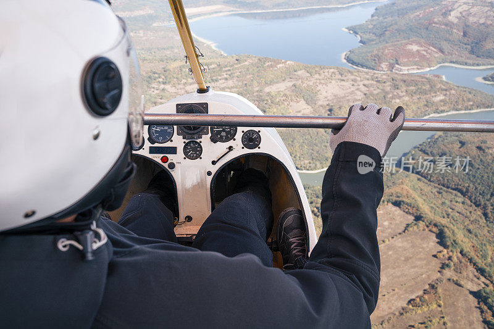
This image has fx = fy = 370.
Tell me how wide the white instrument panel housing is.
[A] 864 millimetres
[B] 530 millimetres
[B] 530 millimetres
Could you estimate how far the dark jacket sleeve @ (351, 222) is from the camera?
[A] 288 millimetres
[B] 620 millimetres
[B] 620 millimetres
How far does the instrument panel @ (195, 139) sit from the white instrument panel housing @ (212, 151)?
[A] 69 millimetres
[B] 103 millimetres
[A] 69 millimetres
